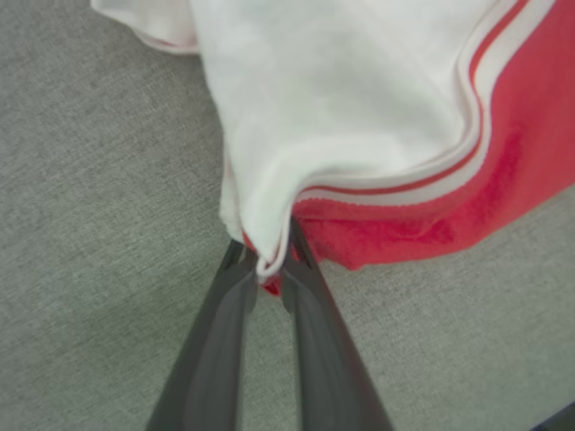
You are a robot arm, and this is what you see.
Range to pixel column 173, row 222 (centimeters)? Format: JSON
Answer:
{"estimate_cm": 10.2}
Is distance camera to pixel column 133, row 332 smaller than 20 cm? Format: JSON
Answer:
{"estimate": true}
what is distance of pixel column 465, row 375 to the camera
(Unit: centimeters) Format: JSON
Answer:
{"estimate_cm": 13.7}
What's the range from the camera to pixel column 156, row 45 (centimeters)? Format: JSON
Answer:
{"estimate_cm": 9.1}
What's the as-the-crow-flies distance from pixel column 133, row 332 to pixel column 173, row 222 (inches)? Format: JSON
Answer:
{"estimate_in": 1.8}
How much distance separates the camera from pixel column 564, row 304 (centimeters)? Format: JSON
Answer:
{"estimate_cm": 13.5}
